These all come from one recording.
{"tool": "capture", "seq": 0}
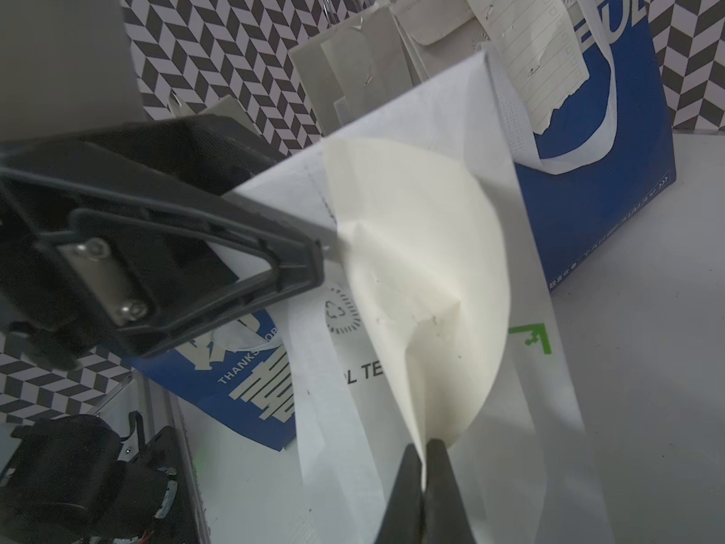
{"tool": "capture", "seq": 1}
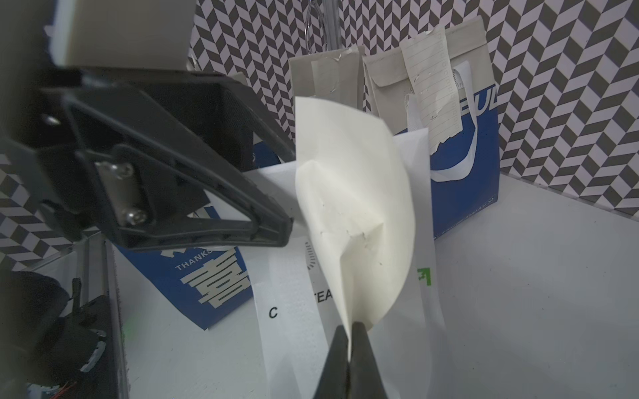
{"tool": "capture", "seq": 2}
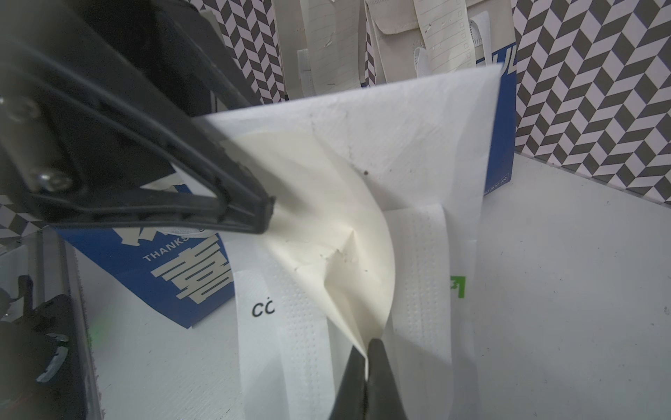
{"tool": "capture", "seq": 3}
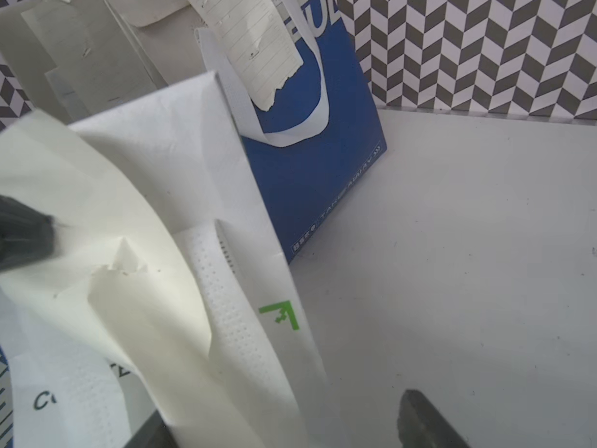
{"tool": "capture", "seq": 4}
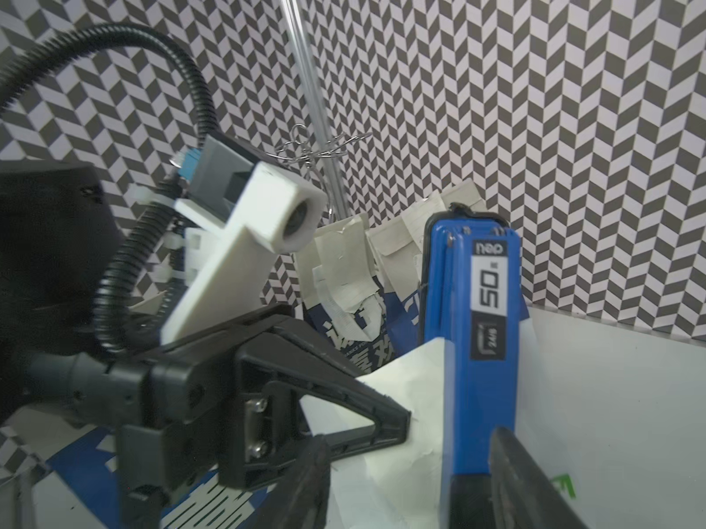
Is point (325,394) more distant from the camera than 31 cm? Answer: No
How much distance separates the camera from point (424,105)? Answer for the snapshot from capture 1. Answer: 29.5 cm
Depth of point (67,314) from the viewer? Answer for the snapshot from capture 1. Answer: 34.0 cm
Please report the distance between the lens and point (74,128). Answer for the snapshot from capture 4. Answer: 52.4 cm
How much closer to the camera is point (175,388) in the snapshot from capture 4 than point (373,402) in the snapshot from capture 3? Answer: 15.8 cm
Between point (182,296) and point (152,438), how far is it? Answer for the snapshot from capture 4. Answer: 5.1 cm
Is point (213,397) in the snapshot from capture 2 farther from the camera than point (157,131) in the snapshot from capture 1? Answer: Yes
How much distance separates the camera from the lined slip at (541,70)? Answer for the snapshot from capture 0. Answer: 23.7 cm
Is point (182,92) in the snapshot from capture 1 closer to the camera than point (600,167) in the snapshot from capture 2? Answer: Yes
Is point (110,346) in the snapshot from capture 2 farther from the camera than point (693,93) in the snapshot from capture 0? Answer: No
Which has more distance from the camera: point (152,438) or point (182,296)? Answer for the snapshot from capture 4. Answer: Point (182,296)
